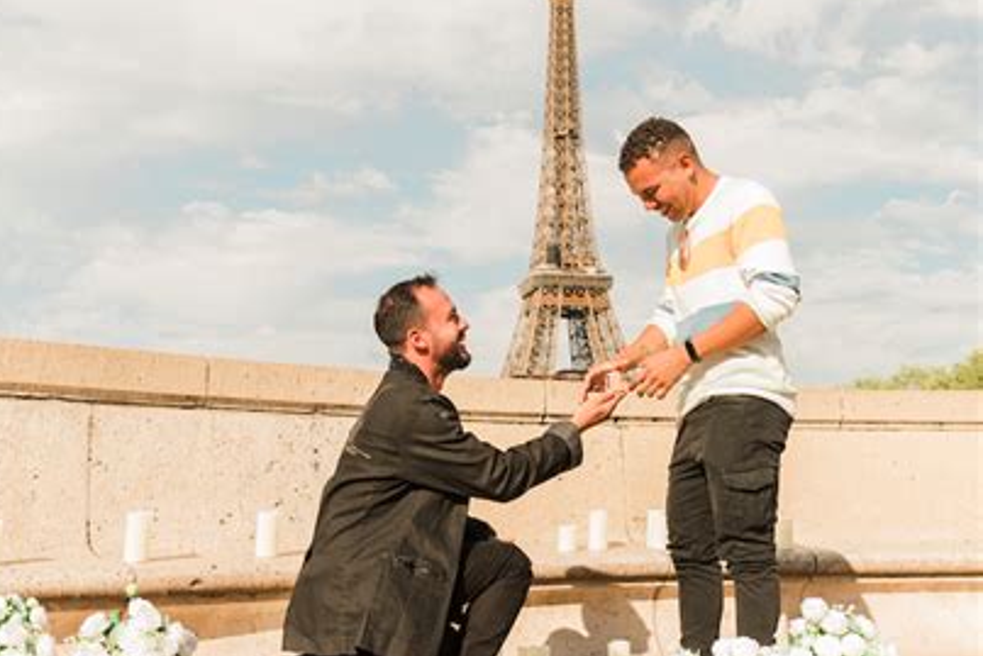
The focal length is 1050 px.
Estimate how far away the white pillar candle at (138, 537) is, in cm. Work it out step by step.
Endpoints: (140, 509), (135, 564)
Physical size ≈ 23.1 cm
Apparent size = √((140 − 135)² + (564 − 509)²) = 55 px
Depth = focal length × physical size / apparent size = 1050 × 23.1 / 55 = 441.0 cm
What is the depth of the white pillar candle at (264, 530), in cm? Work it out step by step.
Endpoints: (267, 509), (265, 558)
Physical size ≈ 21.8 cm
Apparent size = √((267 − 265)² + (558 − 509)²) = 49 px
Depth = focal length × physical size / apparent size = 1050 × 21.8 / 49 = 467.1 cm
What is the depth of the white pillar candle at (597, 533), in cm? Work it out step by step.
Endpoints: (597, 509), (597, 553)
Physical size ≈ 22.3 cm
Apparent size = 553 − 509 = 44 px
Depth = focal length × physical size / apparent size = 1050 × 22.3 / 44 = 532.2 cm
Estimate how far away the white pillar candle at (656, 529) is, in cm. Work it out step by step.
Endpoints: (656, 508), (656, 550)
Physical size ≈ 21.3 cm
Apparent size = 550 − 508 = 42 px
Depth = focal length × physical size / apparent size = 1050 × 21.3 / 42 = 532.5 cm
